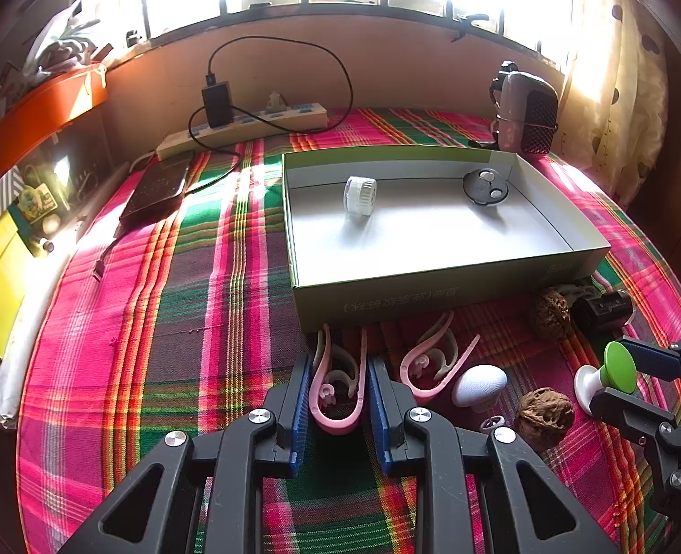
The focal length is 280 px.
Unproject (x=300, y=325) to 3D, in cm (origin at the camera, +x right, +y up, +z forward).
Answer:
(-1.9, -2.3, 13.1)

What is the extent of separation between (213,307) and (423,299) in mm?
117

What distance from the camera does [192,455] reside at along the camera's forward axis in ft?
0.195

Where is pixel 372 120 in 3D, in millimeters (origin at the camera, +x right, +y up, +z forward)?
(52, 253, 398)

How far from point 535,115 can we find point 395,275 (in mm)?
349

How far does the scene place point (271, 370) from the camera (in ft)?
0.410

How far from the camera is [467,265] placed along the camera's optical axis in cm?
12.1

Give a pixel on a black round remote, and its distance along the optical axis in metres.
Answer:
(486,187), 0.211 metres

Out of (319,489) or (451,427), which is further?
(319,489)

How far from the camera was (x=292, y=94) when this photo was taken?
1.347 ft

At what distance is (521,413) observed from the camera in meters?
0.091

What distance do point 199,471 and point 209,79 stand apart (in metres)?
0.440

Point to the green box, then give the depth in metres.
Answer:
(428,282), 0.124 metres

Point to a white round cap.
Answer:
(360, 194)

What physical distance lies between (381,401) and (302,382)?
0.031 metres

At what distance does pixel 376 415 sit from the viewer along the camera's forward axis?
0.083 meters

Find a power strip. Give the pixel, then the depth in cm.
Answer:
(247,128), 33.3 cm

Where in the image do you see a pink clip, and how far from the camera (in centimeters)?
(335,424), 9.6 centimeters

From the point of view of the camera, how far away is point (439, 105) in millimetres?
473

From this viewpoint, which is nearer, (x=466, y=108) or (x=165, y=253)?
(x=165, y=253)

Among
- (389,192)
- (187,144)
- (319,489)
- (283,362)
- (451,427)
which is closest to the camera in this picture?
(451,427)

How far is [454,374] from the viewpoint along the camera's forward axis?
0.105 metres
